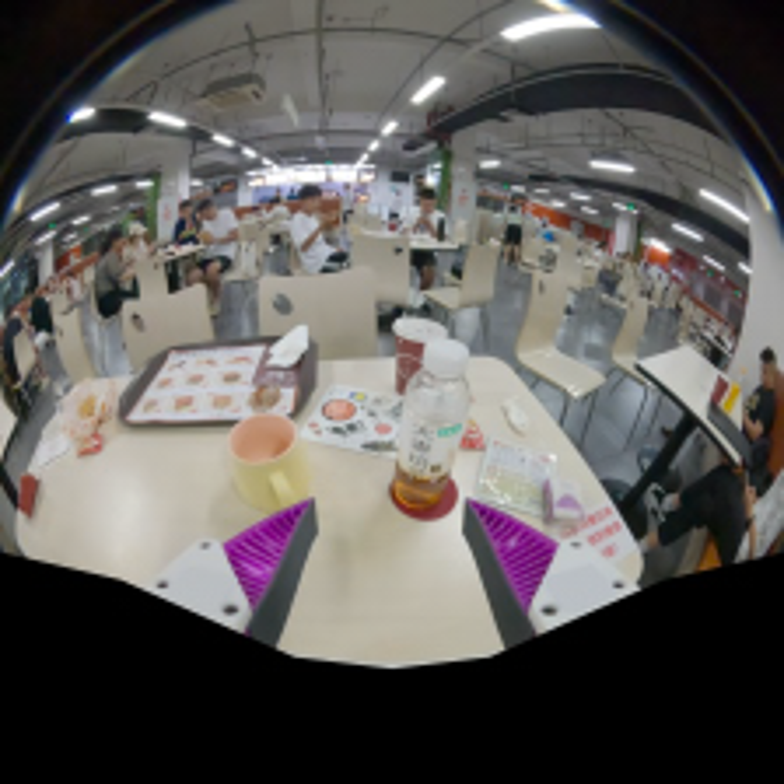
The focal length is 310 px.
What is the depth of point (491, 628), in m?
0.229
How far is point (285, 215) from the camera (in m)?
4.426
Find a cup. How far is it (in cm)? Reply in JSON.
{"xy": [271, 470], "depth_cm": 29.7}
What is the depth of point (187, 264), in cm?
257.0
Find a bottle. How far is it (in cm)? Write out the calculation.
Location: (435, 404)
Opposite edges: (405, 421), (464, 429)
Span in the image = sqrt((464 - 405)**2 + (429 - 421)**2) = 60 px
Actual span ~ 5.7 cm
Distance = focal length * actual span / span in the image = 310 * 5.7 / 60 = 29.4 cm
